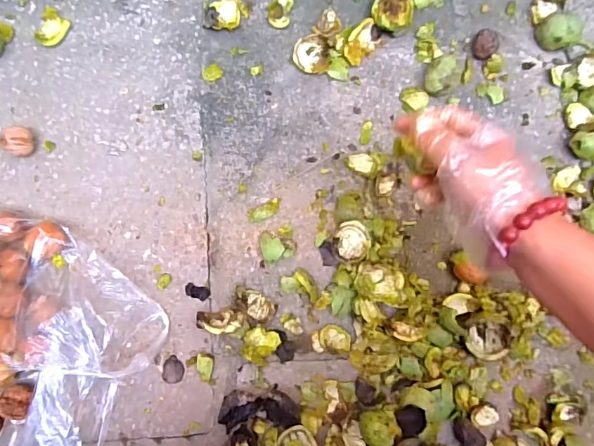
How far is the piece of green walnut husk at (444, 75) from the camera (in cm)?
57.1
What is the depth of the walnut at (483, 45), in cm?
58.4
